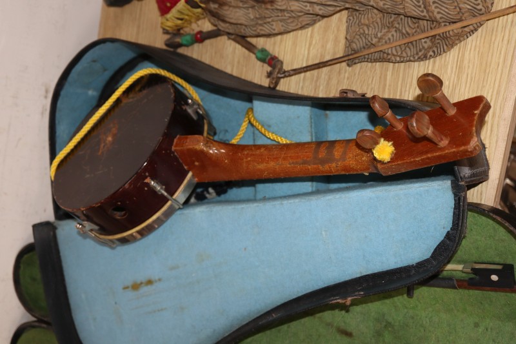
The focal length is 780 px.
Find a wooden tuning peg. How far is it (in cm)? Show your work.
Location: (435, 91)
Edges: (422, 75), (454, 113)
Size in the image = sqrt((454 - 422)^2 + (113 - 75)^2) = 50 px
Actual size: about 4.7 cm
Depth = focal length * actual size / size in the image = 780 * 4.7 / 50 = 73.3 cm
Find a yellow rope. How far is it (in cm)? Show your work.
Location: (109, 104)
Edges: (50, 166), (170, 73)
Size in the image = sqrt((170 - 50)^2 + (166 - 73)^2) = 152 px
Actual size: about 19.6 cm
Depth = focal length * actual size / size in the image = 780 * 19.6 / 152 = 100.6 cm
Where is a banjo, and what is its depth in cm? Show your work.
Location: (186, 153)
Edges: (51, 173), (483, 121)
Size in the image = sqrt((483 - 51)^2 + (173 - 121)^2) = 435 px
Actual size: about 52.9 cm
Depth = focal length * actual size / size in the image = 780 * 52.9 / 435 = 94.9 cm
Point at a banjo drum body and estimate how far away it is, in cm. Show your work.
Location: (131, 162)
Edges: (87, 231), (178, 89)
Size in the image = sqrt((178 - 87)^2 + (231 - 89)^2) = 169 px
Actual size: about 21.1 cm
Depth = focal length * actual size / size in the image = 780 * 21.1 / 169 = 97.4 cm
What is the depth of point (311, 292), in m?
0.91
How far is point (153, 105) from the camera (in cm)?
99.6
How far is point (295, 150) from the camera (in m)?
0.88
